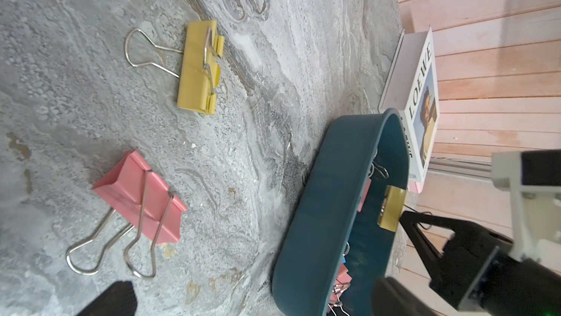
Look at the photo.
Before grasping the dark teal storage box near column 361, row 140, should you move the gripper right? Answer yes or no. Yes
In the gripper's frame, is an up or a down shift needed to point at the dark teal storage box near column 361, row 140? down
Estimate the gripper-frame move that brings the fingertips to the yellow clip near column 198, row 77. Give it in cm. left by 3.3 / up by 5.4 / forward by 8.8
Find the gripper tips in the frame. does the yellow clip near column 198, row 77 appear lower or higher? Higher
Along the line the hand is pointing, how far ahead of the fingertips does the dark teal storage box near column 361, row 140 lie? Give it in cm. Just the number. 16.1
